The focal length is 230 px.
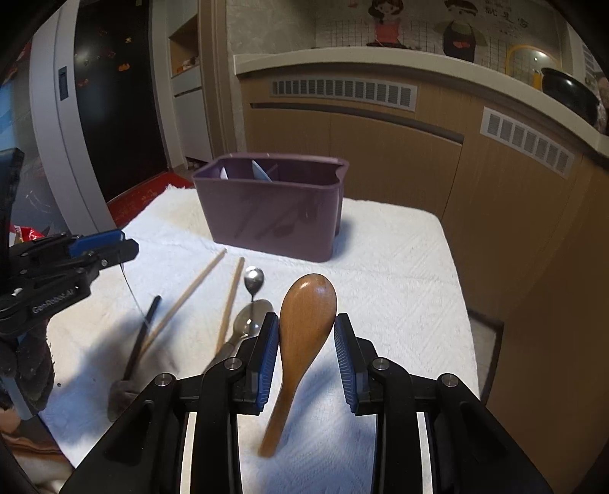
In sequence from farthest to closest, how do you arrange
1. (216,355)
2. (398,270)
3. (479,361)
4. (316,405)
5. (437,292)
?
(479,361), (398,270), (437,292), (216,355), (316,405)

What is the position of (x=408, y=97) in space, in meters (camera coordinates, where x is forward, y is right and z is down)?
(0.498, 0.289, -0.453)

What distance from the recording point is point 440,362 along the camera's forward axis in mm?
188

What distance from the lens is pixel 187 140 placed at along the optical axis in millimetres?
1805

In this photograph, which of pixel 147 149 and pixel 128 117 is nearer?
pixel 128 117

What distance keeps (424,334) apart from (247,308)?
190mm

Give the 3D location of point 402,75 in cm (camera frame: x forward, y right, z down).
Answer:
(46.5, 27.0, -50.9)

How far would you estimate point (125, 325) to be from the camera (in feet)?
0.716

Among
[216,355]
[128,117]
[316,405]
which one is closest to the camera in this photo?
[316,405]

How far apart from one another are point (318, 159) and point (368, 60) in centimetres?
50.2

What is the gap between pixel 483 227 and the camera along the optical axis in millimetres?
554

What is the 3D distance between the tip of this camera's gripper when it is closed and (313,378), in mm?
92

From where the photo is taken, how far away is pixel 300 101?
736 millimetres

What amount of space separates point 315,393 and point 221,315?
128 mm

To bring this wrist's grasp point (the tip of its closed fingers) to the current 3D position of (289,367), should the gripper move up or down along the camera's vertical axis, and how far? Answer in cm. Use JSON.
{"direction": "down", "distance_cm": 2.0}

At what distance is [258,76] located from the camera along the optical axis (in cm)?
76.7

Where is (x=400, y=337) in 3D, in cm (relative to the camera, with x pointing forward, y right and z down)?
(21.4, 9.6, 8.0)

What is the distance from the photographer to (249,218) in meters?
0.277

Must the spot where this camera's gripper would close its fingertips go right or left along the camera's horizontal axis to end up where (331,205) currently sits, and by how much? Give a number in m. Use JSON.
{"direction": "right", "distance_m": 0.026}

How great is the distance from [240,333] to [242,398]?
6.41 inches

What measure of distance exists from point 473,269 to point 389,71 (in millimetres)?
679

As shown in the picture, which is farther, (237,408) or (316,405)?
(316,405)

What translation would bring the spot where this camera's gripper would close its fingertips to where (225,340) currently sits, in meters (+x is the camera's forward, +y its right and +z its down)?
(0.085, -0.080, 0.046)

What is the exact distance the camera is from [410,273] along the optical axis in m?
0.276

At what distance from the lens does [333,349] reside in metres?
0.209

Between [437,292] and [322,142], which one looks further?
[322,142]

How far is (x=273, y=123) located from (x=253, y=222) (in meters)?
0.805
